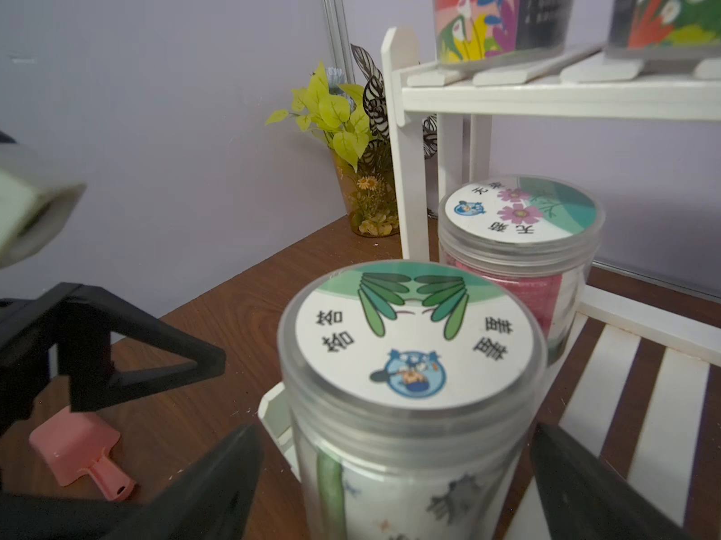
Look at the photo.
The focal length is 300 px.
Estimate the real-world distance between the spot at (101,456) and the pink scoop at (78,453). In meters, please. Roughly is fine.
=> 0.02 m
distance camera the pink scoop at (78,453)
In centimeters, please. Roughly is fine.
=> 34 cm
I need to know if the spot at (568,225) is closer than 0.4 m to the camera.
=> yes
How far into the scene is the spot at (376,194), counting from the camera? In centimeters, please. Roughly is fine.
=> 59 cm
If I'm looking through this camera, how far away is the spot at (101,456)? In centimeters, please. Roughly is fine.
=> 35 cm
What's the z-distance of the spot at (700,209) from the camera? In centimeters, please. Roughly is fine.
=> 35 cm
